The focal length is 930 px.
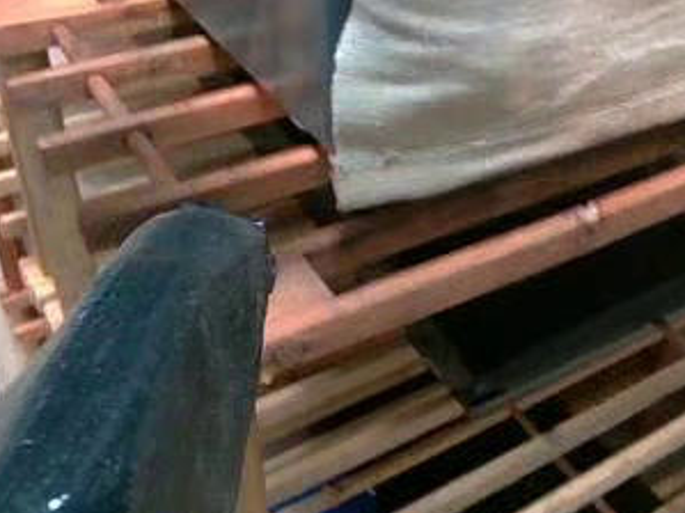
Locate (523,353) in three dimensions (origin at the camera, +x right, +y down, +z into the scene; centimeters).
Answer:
(9.5, 5.0, 47.8)

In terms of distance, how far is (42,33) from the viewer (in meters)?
0.41

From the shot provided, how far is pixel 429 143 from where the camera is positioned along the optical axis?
0.27 m

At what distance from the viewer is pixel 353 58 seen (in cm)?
26.1

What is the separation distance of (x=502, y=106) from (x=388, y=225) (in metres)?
0.06

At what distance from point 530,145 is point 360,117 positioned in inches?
2.38

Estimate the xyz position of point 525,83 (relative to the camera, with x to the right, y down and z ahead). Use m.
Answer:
(0.056, -0.053, 0.271)

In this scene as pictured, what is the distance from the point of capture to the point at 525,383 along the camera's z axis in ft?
1.58

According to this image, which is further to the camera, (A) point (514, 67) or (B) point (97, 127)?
(B) point (97, 127)

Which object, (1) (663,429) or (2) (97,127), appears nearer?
(2) (97,127)

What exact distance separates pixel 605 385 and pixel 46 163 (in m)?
0.34

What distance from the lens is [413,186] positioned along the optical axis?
27.9 cm

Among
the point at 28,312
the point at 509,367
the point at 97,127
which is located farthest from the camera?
the point at 28,312

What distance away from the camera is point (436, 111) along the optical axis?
0.27 meters

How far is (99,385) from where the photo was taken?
0.221ft

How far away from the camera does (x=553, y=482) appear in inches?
19.18

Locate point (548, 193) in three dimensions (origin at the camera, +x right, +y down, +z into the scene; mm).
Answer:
(73, -22, 319)

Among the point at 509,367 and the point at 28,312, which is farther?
the point at 28,312

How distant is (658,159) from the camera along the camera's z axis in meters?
0.34

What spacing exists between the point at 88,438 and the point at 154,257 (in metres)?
0.02

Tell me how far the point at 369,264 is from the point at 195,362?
221mm

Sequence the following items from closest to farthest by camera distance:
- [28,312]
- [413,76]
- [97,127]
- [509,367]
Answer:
[413,76] < [97,127] < [509,367] < [28,312]

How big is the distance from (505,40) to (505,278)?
8.1cm
